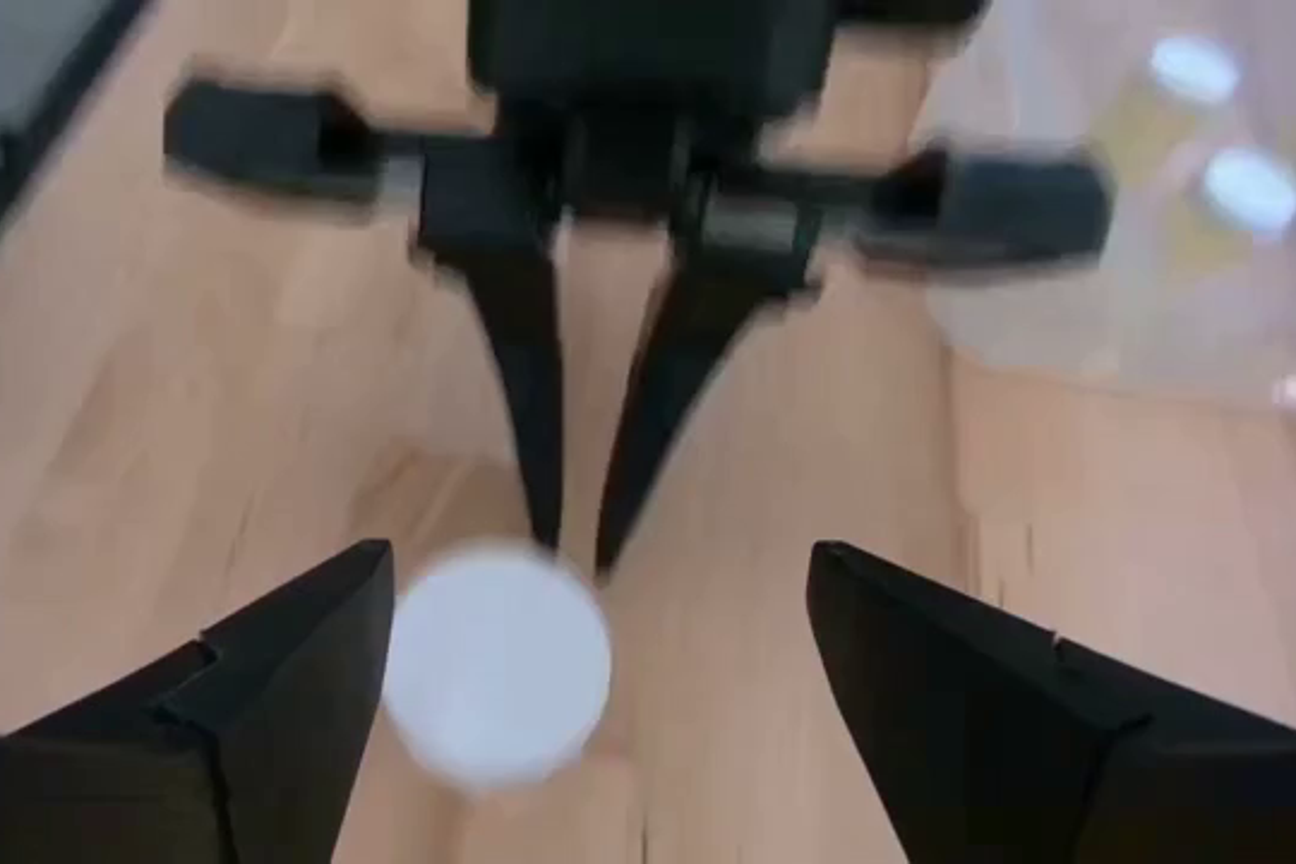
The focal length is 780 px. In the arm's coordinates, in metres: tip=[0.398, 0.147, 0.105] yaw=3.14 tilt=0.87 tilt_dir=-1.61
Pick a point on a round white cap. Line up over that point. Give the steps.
Round white cap: pixel (1196, 70)
Going straight down, the gripper lands at: (587, 642)
Offset right in the picture ≈ 0.195 m
Offset up in the picture ≈ 0.177 m
Picture right, in the arm's axes = (cos(yaw), sin(yaw)) = (cos(3.14), sin(3.14)) = (-1.000, 0.002)
Picture up, in the arm's axes = (-sin(yaw), cos(yaw)) = (-0.002, -1.000)
Move = offset right × picture right + offset up × picture up = 0.195 × (-1.000, 0.002) + 0.177 × (-0.002, -1.000) = (-0.195, -0.177) m
Target = tip + move = (0.398, 0.147) + (-0.195, -0.177) = (0.203, -0.030) m
Length of the move = √((-0.195)² + (-0.177)²) = 0.263 m
Lined up before moving (within 0.02 m)? 0.263 ≥ 0.02, so no
